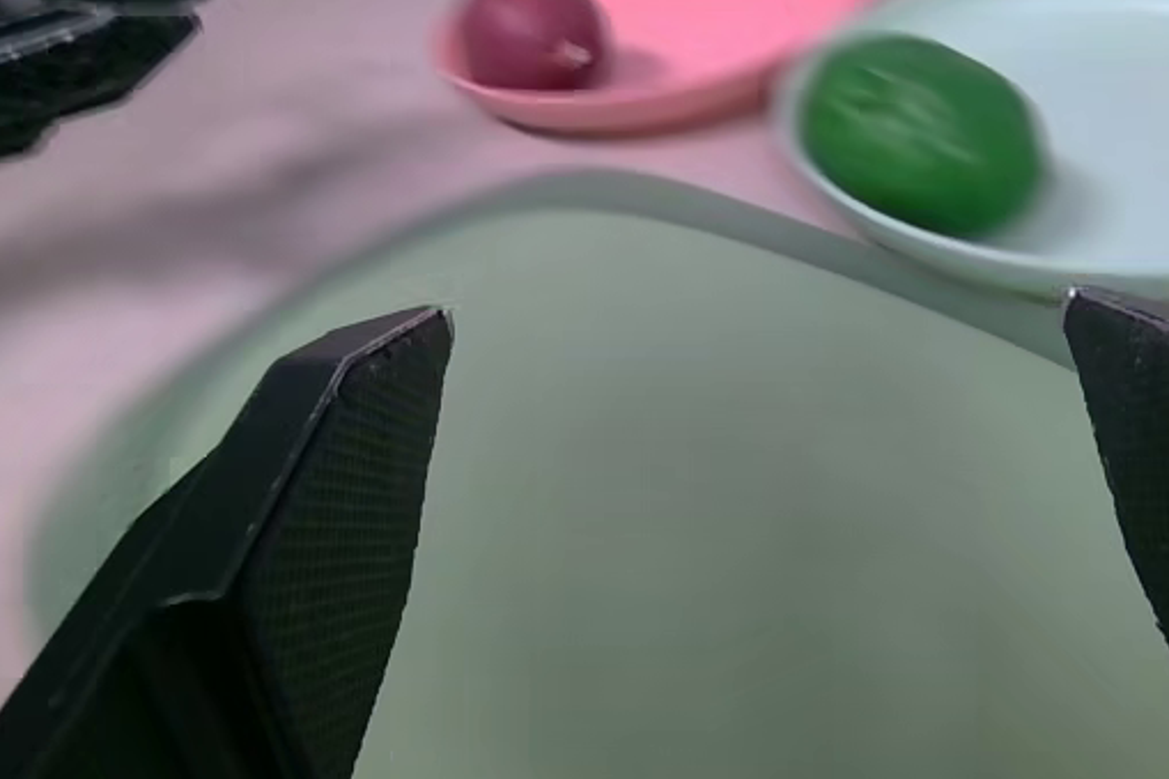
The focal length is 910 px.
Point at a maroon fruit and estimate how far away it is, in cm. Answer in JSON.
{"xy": [533, 31], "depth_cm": 34.9}
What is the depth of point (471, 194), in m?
0.328
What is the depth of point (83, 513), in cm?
23.5
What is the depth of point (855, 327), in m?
0.236
